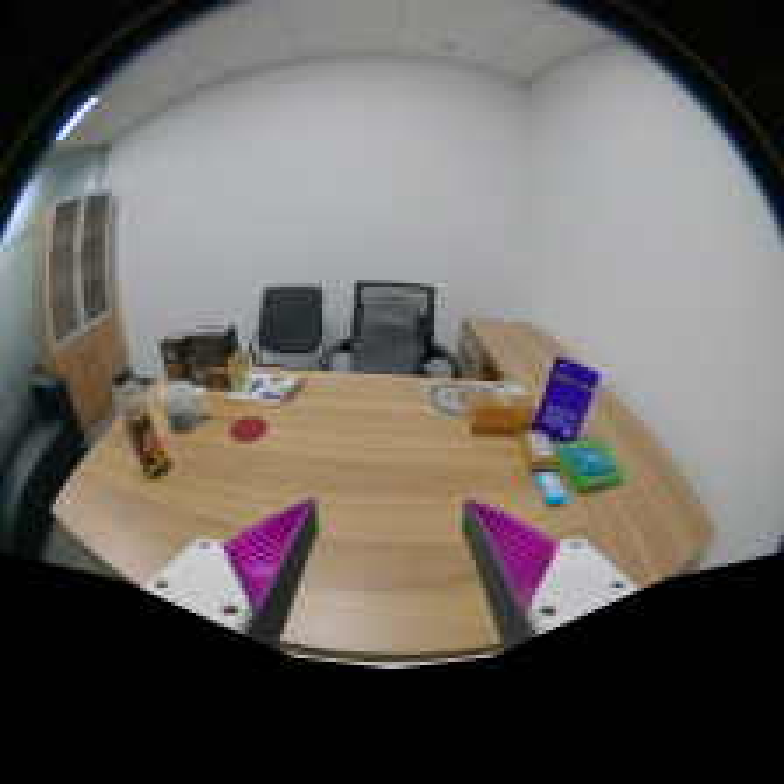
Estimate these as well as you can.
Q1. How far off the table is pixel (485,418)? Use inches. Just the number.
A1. 1.9

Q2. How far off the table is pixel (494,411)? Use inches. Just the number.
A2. 2.5

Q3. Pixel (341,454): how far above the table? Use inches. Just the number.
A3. 0.0

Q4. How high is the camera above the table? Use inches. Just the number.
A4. 16.2

